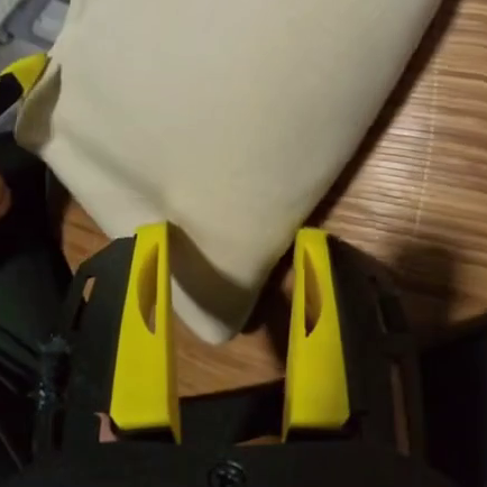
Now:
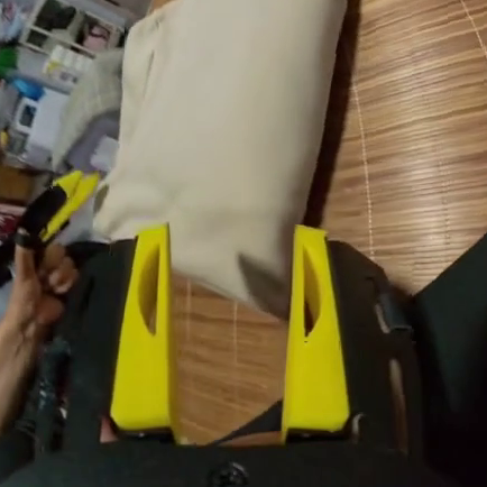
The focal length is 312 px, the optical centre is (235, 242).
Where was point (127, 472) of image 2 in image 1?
on the gripper
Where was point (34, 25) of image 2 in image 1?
out of view
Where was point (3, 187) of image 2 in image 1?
out of view
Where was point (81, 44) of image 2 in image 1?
out of view
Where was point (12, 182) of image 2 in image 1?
out of view
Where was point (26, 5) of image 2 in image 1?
out of view
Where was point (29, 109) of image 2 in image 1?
out of view
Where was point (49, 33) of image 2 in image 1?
out of view
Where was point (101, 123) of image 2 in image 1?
out of view
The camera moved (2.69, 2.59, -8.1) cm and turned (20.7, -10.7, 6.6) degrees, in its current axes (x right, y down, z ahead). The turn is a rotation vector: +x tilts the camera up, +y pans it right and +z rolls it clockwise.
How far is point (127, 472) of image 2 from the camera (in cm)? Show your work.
Match in image 1: it moves with the camera, so can't triangulate
Depth by eye ≈ 4.4 cm
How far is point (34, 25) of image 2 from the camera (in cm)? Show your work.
Match in image 1: out of view, so can't triangulate
Depth by eye ≈ 166.3 cm
